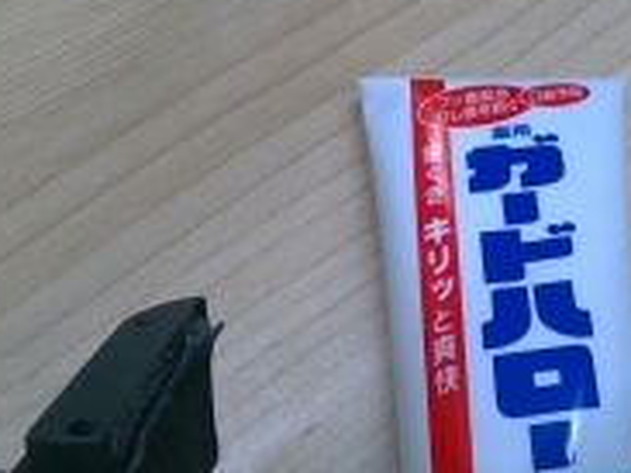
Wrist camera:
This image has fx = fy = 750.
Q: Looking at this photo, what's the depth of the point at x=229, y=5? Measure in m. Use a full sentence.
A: Looking through the camera, the point at x=229, y=5 is about 0.197 meters away.
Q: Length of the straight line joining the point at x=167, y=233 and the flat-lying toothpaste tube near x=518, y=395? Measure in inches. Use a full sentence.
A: From the point at x=167, y=233 to the flat-lying toothpaste tube near x=518, y=395 it is 3.5 inches.
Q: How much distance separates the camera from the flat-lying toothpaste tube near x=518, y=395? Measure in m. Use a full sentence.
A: The camera sees the flat-lying toothpaste tube near x=518, y=395 at a depth of 0.121 meters.
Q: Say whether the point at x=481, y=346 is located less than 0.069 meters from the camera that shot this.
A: No.
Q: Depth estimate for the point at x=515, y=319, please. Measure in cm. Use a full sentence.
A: The point at x=515, y=319 appears at a camera distance of 12.9 centimeters.
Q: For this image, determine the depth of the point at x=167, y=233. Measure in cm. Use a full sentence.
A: In camera coordinates, the point at x=167, y=233 has a depth of 17.1 centimeters.
